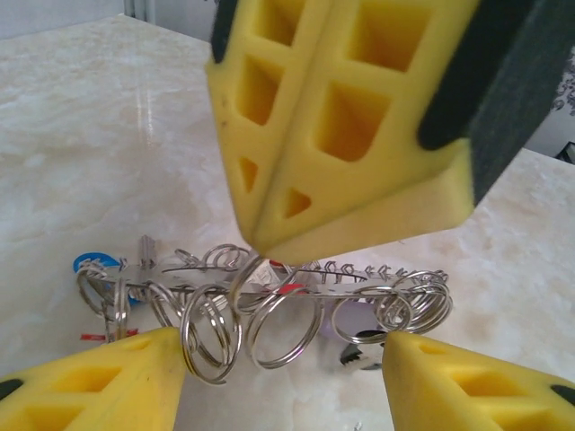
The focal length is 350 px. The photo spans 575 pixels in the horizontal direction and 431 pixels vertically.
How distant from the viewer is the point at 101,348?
78 millimetres

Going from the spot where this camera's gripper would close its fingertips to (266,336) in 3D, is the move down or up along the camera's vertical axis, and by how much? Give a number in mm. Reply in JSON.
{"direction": "down", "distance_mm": 31}

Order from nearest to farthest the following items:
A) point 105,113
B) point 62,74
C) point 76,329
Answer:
point 76,329, point 105,113, point 62,74

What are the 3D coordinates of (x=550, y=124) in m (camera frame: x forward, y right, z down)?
(0.497, 0.382, -0.134)

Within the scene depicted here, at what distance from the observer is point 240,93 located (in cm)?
6.4

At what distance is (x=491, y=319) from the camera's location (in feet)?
0.763

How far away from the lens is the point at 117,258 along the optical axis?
0.215 m

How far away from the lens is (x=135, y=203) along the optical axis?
25.2 centimetres

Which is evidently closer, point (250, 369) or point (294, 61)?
point (294, 61)

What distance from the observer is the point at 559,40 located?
0.046 m

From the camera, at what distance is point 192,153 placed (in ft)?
1.023

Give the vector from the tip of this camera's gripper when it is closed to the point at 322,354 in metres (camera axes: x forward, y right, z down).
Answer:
(0.099, 0.021, 0.040)

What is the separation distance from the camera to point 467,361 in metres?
0.073

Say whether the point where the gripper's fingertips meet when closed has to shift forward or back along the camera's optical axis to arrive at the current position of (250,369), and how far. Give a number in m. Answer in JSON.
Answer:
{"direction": "forward", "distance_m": 0.085}

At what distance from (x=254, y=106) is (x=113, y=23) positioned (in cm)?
58.9

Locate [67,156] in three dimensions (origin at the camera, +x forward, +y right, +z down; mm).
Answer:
(276, -169, -49)

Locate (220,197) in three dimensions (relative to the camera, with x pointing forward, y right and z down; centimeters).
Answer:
(27.4, -4.7, -1.6)

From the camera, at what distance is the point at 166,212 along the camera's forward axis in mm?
251

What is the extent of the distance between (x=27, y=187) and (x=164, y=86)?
207 millimetres

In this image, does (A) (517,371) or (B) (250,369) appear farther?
(B) (250,369)

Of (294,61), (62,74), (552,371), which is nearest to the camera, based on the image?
(294,61)

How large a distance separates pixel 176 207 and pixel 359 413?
0.176 m

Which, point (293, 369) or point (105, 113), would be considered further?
point (105, 113)

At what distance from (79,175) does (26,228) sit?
59 millimetres

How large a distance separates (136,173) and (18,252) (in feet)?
0.326

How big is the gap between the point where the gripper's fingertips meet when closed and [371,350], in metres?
0.118

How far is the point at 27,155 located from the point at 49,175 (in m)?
0.032
